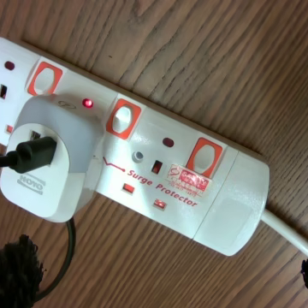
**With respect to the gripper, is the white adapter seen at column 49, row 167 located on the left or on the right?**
My answer: left.

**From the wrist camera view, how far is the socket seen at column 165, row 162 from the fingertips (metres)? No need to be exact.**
0.08m from the fingertips.

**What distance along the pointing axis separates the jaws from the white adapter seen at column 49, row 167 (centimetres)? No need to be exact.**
6cm forward.

